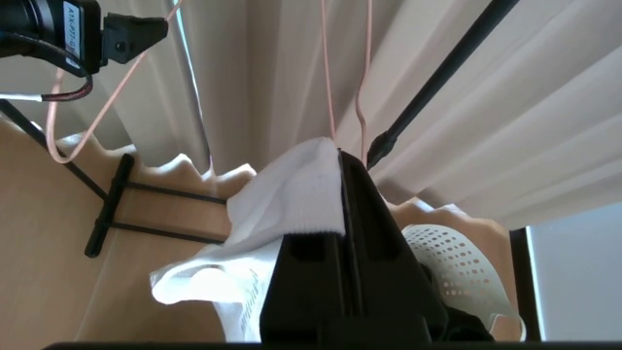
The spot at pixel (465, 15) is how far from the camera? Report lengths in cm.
50.7 centimeters
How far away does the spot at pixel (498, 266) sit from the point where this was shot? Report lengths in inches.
51.9 inches
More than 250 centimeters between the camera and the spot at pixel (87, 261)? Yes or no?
No
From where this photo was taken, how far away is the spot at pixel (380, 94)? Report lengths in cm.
71.9 centimeters
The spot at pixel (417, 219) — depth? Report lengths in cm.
133.5 centimeters
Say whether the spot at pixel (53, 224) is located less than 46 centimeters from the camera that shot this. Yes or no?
No
